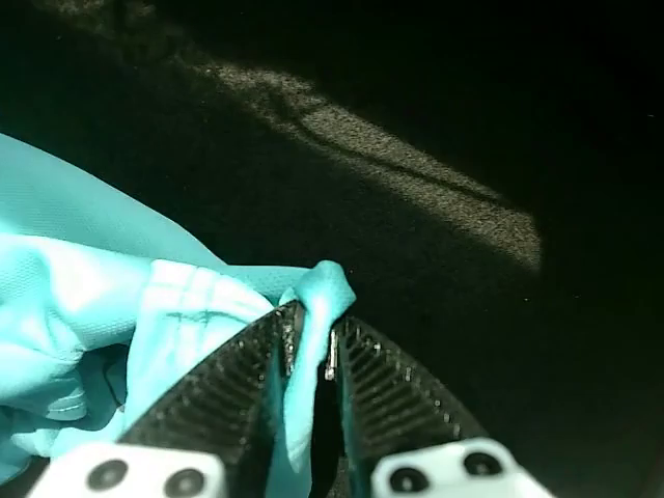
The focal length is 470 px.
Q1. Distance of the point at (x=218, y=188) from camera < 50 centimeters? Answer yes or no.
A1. yes

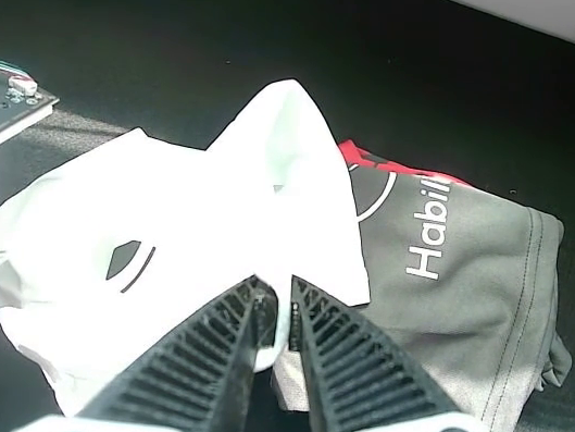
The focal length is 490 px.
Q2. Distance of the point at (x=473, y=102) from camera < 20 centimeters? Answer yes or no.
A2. no

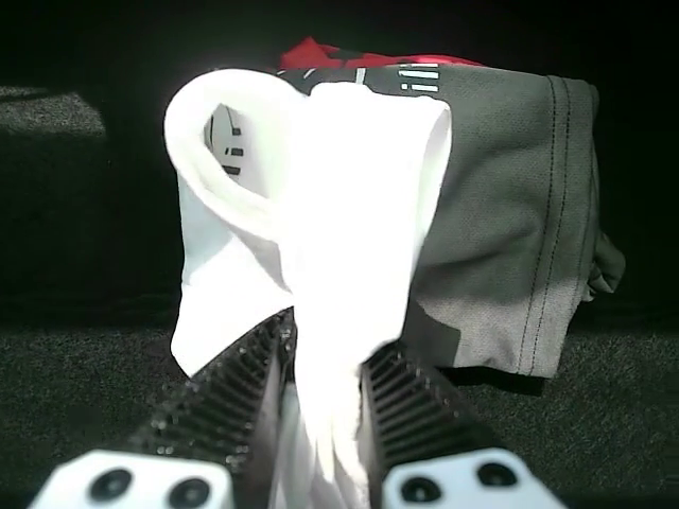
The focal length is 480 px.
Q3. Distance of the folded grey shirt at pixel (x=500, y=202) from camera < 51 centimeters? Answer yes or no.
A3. yes

